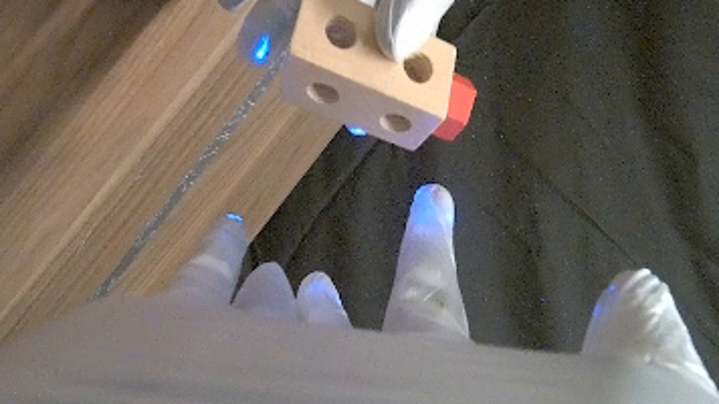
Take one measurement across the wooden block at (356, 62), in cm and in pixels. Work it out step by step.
Physical size ≈ 6.2 cm
Opposite edges: (293, 38), (448, 98)
Apparent size = √((448 − 293)² + (98 − 38)²) = 166 px
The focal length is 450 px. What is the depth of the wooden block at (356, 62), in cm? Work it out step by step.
Distance = focal length × physical size / apparent size = 450 × 6.2 / 166 = 16.8 cm
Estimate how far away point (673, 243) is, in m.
0.686
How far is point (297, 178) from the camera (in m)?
0.660
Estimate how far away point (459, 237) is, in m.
0.679
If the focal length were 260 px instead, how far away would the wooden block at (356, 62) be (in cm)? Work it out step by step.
Distance = focal length × physical size / apparent size = 260 × 6.2 / 166 = 9.7 cm
